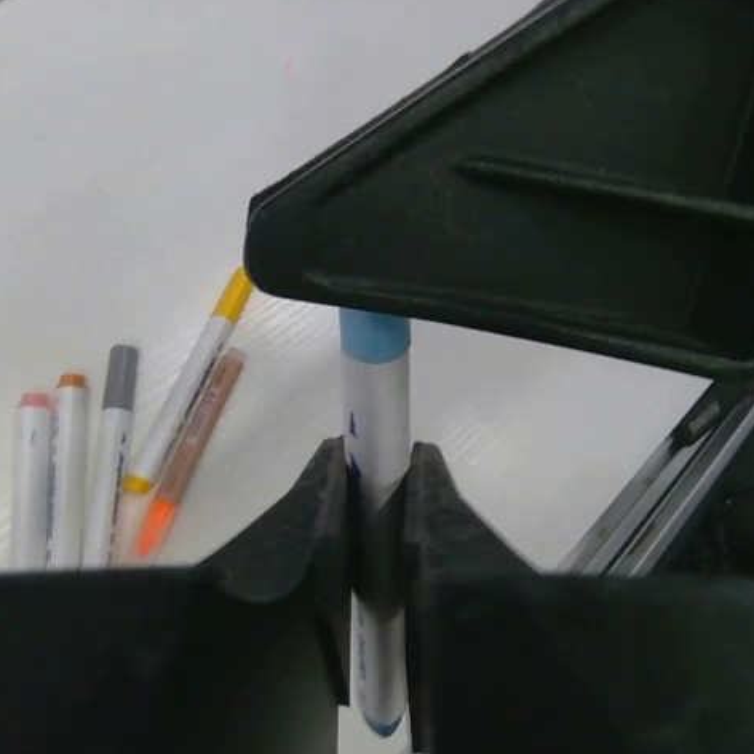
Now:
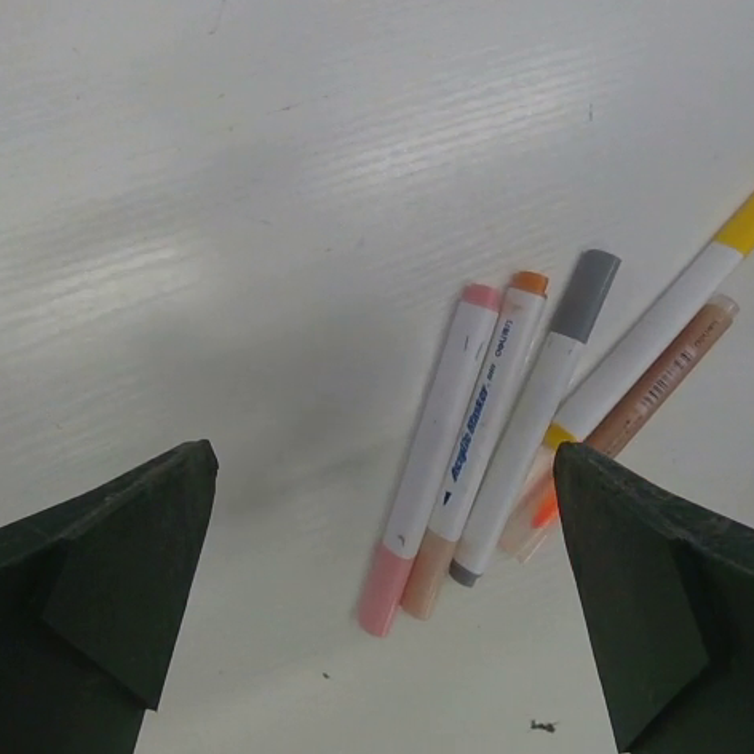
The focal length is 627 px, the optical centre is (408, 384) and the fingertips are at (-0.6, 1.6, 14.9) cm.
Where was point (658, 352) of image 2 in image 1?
[190, 398]
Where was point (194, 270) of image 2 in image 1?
out of view
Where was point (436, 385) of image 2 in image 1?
[19, 472]
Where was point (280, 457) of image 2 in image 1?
out of view
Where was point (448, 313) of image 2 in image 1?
[14, 418]
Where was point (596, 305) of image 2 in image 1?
[126, 381]
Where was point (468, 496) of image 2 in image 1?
[65, 546]
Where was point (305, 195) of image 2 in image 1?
out of view
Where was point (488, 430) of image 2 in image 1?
[62, 493]
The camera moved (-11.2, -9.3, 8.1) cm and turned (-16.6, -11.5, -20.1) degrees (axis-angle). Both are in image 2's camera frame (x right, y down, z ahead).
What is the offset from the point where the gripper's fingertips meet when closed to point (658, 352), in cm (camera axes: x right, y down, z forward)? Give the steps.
In image 1: (190, 398)
Lens distortion: small
With the camera's turn undone = (190, 398) rotated by (16.6, 11.5, 20.1) degrees = (355, 163)
Parallax in x = 355 - 658 = -303 px
Pixels from centre = 355 - 408 = -53 px
Depth = (focal length * move right - pixels from centre * move ahead) / parallax = (627 * (-11.2) - (-53) * 8.1) / (-303) = (-7022.4 - (-429.3)) / (-303) = -6593.1 / (-303) = 21.8 cm
Right of the camera = (x - centre x) * depth / focal length = (658 - 408) * 21.8 / 627 = 8.7 cm
Down from the camera = (y - centre y) * depth / focal length = (352 - 384) * 21.8 / 627 = -1.1 cm
From the fingertips = (right, down, depth) - fingertips = (8.7, -1.1, 21.8) - (-0.6, 1.6, 14.9) = (9.3, -2.7, 6.9) cm
Between the fingers? no
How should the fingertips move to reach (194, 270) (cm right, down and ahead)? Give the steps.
In image 1: out of view, so can't triangulate
Depth by eye ≈ 18.3 cm
Right of the camera = (x - centre x) * depth / focal length = (194 - 408) * 18.3 / 627 = -6.2 cm
Down from the camera = (y - centre y) * depth / focal length = (270 - 384) * 18.3 / 627 = -3.3 cm
From the fingertips = (right, down, depth) - fingertips = (-6.2, -3.3, 18.3) - (-0.6, 1.6, 14.9) = (-5.6, -4.9, 3.4) cm
Between the fingers? no
